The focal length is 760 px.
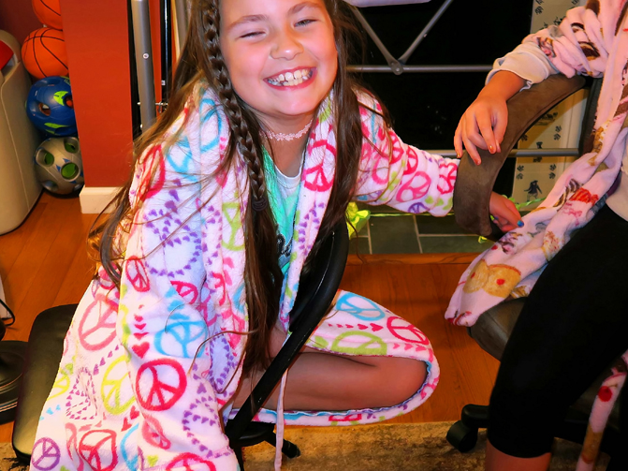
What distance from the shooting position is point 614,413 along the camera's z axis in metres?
1.07

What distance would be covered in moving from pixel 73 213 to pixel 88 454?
1636 mm

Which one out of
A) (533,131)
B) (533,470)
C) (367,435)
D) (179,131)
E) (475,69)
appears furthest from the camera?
(533,131)

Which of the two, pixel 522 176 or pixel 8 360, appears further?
pixel 522 176

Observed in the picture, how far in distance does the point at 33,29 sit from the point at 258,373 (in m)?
2.04

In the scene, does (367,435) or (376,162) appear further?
(367,435)

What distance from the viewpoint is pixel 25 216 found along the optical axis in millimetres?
2404

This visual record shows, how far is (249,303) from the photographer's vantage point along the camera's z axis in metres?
1.00

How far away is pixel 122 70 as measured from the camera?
220cm

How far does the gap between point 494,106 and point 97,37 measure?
53.3 inches

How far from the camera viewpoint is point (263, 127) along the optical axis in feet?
3.40

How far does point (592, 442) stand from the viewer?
3.61 feet

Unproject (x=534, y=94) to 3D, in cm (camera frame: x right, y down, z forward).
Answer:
(38, -24, 127)

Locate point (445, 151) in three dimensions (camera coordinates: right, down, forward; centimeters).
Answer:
(37, -24, 213)

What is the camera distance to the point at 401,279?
2107mm

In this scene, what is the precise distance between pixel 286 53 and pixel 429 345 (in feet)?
1.53

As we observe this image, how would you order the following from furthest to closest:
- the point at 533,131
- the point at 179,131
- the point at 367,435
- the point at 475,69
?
1. the point at 533,131
2. the point at 475,69
3. the point at 367,435
4. the point at 179,131

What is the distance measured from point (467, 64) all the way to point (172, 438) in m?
1.59

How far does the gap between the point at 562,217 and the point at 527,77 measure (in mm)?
254

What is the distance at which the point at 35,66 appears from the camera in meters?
2.44

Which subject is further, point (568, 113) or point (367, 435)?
point (568, 113)

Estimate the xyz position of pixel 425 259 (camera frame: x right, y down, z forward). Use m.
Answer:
(0.32, 0.07, 2.19)

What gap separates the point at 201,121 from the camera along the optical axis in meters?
0.95
